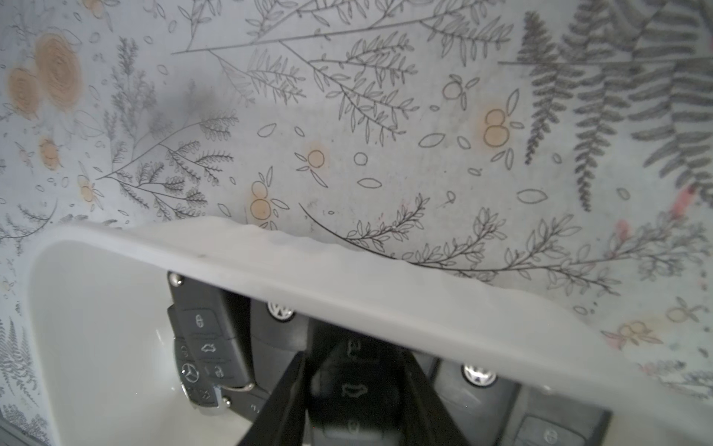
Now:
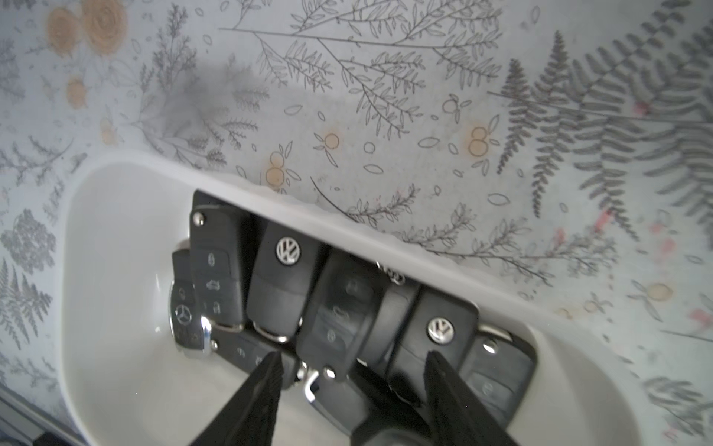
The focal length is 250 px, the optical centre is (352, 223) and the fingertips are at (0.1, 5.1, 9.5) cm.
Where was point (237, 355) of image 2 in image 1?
[252, 411]
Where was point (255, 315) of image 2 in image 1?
[259, 378]
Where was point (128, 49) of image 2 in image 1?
[87, 98]
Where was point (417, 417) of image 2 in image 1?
out of view
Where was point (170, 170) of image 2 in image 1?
[111, 245]
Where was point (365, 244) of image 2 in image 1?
[358, 313]
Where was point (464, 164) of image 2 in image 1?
[480, 159]
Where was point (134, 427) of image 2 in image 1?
out of view
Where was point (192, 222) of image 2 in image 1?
[170, 282]
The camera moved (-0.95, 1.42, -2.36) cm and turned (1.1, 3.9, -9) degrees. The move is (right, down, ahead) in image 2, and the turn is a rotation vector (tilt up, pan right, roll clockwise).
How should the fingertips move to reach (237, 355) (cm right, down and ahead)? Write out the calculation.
In image 1: (252, 411)
Lens distortion: small
With the camera's turn undone = (252, 411) rotated by (-1.1, -3.9, 9) degrees = (200, 405)
Parallax in y = 405 - 355 = 50 px
Pixels from centre = 405 - 223 = 182 px
Depth = (focal length × move down - pixels from centre × move ahead) / parallax = (250 × 1.42 - 182 × (-2.36)) / 50 = (355 - (-429.52)) / 50 = 784.52 / 50 = 15.7 cm
Right of the camera ≈ -7.2 cm
Down from the camera ≈ 7.8 cm
Offset = (right, down, depth) - fingertips = (-7.2, 7.8, 15.7) - (0.1, 5.1, 9.5) = (-7.3, 2.7, 6.2) cm
Would the fingertips close on that exact spot? no
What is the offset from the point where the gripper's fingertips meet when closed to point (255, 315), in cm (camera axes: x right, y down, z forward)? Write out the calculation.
In image 1: (259, 378)
Lens distortion: small
With the camera's turn undone = (259, 378) rotated by (-1.1, -3.9, 9) degrees = (213, 371)
Parallax in y = 371 - 315 = 56 px
Pixels from centre = 371 - 223 = 148 px
Depth = (focal length × move down - pixels from centre × move ahead) / parallax = (250 × 1.42 - 148 × (-2.36)) / 56 = (355 - (-349.28)) / 56 = 704.28 / 56 = 12.6 cm
Right of the camera ≈ -4.9 cm
Down from the camera ≈ 4.3 cm
Offset = (right, down, depth) - fingertips = (-4.9, 4.3, 12.6) - (0.1, 5.1, 9.5) = (-5.0, -0.8, 3.1) cm
Would the fingertips close on that exact spot? no
